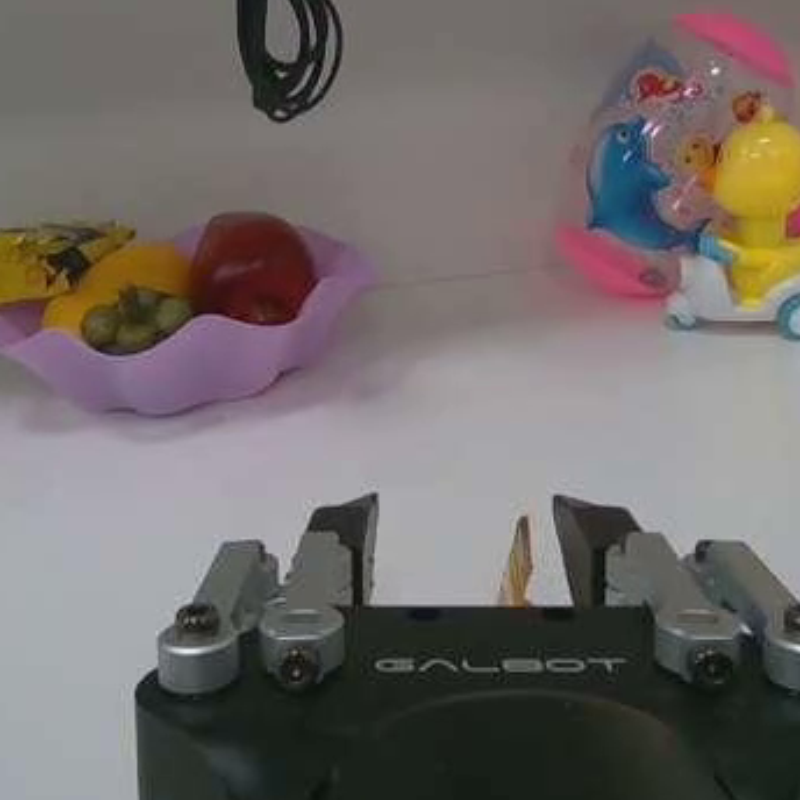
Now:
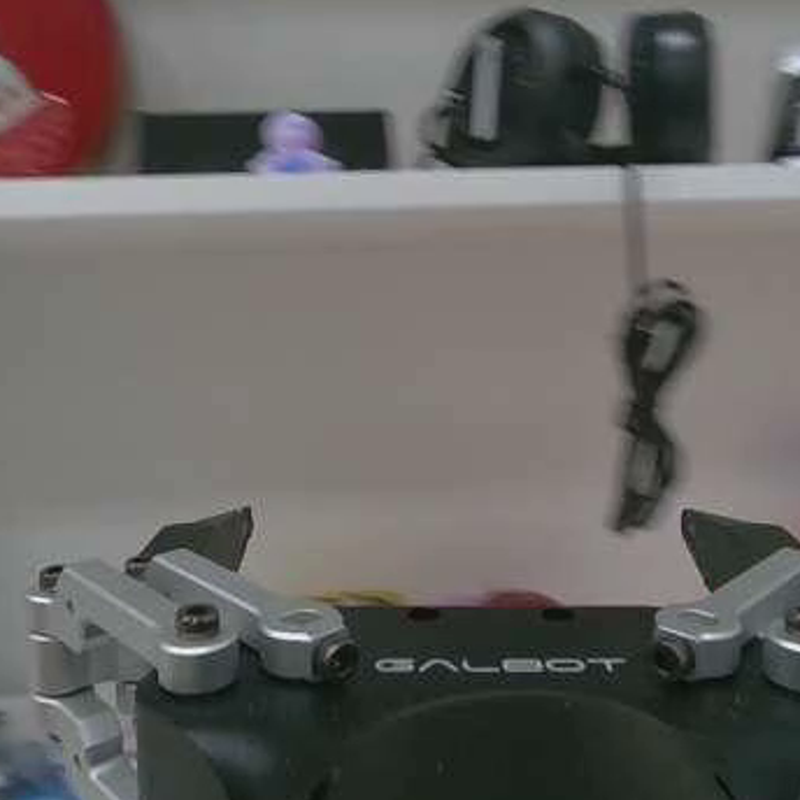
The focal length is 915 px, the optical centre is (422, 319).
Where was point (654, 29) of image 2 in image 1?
out of view
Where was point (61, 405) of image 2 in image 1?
out of view
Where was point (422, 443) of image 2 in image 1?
[137, 50]
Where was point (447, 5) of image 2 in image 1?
out of view
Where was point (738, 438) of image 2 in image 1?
[525, 33]
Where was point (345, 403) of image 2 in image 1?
[34, 3]
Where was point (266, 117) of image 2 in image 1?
out of view
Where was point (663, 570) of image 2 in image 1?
[440, 191]
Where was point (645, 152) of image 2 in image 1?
out of view
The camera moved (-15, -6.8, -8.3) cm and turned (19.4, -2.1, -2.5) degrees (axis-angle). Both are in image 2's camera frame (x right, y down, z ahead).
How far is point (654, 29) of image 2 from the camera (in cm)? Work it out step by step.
Same point in image 1: out of view, so can't triangulate
Depth ≈ 49.2 cm
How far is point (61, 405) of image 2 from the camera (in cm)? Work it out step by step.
Same point in image 1: out of view, so can't triangulate
Depth ≈ 64.3 cm
